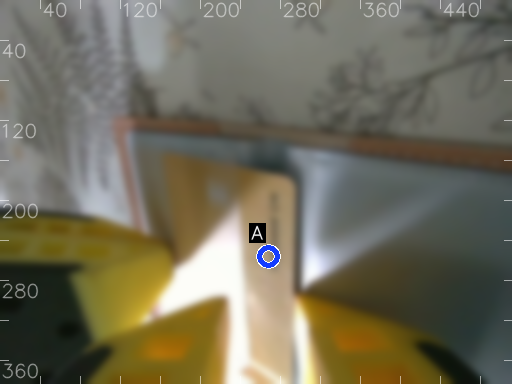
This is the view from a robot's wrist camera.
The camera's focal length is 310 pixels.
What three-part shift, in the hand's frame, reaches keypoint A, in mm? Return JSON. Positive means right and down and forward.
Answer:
{"right_mm": 2, "down_mm": -12, "forward_mm": 10}
